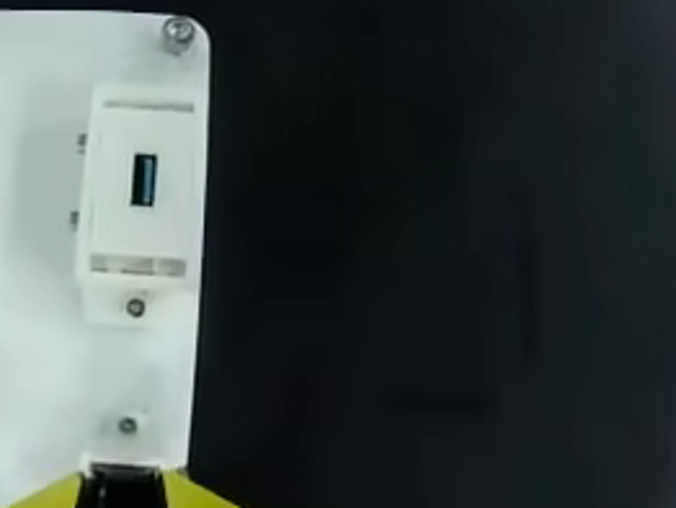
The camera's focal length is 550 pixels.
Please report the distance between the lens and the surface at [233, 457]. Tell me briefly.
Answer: Roughly 14.3 cm from the viewpoint.
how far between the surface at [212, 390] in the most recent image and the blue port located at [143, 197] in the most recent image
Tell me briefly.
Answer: Approximately 5.7 cm.
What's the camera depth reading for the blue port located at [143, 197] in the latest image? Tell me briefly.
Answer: Roughly 11.8 cm from the viewpoint.
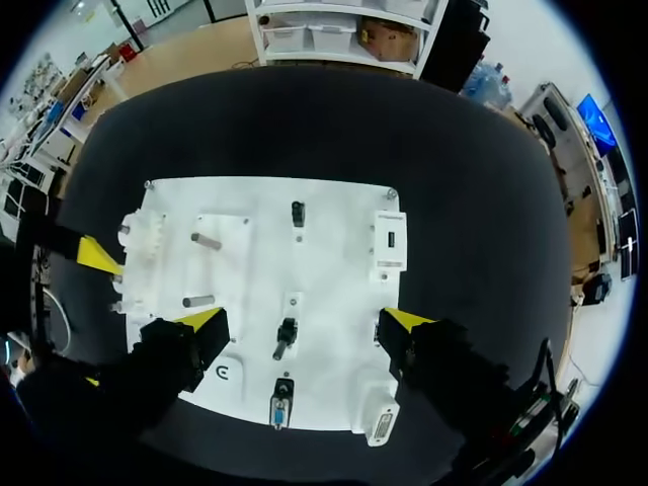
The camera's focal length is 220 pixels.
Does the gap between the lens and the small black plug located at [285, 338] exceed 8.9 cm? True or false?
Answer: true
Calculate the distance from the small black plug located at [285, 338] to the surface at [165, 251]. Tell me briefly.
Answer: Straight line: 15.4 cm.
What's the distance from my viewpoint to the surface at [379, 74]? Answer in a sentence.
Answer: That's 24.9 cm.
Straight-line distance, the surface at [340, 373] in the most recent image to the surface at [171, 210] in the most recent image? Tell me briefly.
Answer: Roughly 23.7 cm.
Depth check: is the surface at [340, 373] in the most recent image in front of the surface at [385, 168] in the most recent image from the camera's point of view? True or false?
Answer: true
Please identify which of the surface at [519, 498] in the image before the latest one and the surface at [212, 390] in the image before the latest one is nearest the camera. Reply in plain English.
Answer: The surface at [212, 390] in the image before the latest one, by the look of it.
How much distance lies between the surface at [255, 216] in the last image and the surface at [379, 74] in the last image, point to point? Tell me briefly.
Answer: 28.5 cm
